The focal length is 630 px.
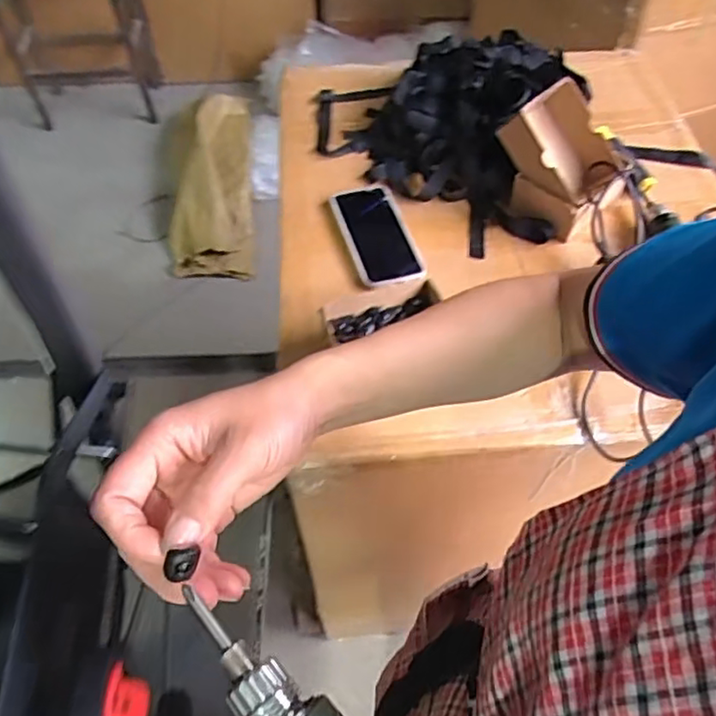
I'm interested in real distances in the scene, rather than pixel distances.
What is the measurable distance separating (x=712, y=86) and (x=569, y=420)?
4.088 ft

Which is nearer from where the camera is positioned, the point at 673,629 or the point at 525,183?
the point at 673,629

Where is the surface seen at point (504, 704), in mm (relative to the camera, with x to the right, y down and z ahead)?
(70, 164, 291)

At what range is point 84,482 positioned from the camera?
1.490 ft

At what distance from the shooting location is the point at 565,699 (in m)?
0.238

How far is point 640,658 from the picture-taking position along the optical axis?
0.207 m

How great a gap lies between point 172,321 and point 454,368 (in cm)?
150.4

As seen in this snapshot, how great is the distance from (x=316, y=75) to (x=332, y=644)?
107.2 cm

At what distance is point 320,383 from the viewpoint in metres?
0.348

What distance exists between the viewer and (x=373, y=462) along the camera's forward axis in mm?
624

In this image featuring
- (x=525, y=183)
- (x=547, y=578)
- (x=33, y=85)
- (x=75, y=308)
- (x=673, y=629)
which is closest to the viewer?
(x=673, y=629)

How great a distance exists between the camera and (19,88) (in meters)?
2.238

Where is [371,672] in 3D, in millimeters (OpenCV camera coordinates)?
(30, 656, 1295)

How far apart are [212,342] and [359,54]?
1154mm

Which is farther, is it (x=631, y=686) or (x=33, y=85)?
(x=33, y=85)

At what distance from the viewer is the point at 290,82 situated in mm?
955

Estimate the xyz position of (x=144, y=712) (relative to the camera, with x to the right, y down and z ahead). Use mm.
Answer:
(-114, 191, 339)

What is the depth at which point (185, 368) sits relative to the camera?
839 millimetres

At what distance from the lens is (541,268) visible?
78.7cm

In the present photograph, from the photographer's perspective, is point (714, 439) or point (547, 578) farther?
point (547, 578)

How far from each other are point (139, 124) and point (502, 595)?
2256 mm

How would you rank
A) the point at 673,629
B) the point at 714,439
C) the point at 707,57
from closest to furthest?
the point at 673,629 → the point at 714,439 → the point at 707,57

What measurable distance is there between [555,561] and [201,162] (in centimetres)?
189.5
